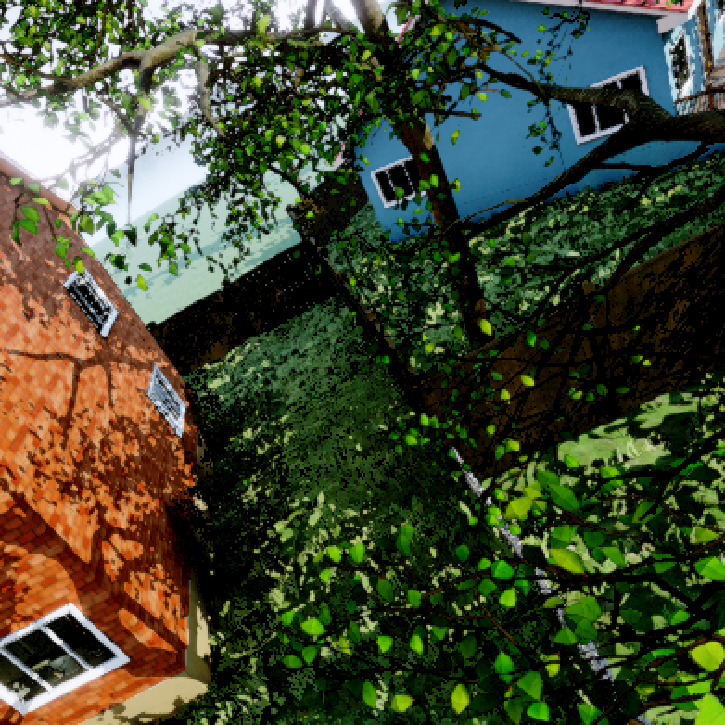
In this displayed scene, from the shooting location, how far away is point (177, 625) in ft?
29.7

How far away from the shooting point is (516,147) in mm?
19989

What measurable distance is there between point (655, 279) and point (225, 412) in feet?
36.1

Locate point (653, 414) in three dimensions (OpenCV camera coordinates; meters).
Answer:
(4.88, 0.97, 10.54)

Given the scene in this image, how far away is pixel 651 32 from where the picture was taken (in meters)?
16.8

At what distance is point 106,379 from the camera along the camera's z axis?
1182 centimetres

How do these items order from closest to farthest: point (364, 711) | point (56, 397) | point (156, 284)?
1. point (364, 711)
2. point (56, 397)
3. point (156, 284)

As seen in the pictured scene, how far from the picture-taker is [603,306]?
32.1 feet

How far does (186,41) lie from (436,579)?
26.1 feet

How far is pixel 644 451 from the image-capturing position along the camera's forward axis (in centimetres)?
969

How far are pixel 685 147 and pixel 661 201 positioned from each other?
2.35m

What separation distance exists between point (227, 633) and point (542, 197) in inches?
334

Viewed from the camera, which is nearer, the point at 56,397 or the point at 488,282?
the point at 56,397

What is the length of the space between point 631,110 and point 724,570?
3684mm

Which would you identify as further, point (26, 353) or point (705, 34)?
point (705, 34)

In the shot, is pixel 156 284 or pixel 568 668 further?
pixel 156 284

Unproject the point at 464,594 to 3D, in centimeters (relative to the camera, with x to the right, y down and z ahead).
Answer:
(150, 350, 866)

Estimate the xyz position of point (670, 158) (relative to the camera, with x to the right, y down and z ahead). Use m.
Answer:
(8.39, -5.45, 18.22)

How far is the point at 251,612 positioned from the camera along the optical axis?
1014cm

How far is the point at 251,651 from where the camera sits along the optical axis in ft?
30.1

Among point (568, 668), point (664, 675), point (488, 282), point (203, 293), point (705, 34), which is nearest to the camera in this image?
point (664, 675)

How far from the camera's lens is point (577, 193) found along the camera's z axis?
1953 centimetres

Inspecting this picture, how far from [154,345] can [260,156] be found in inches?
426
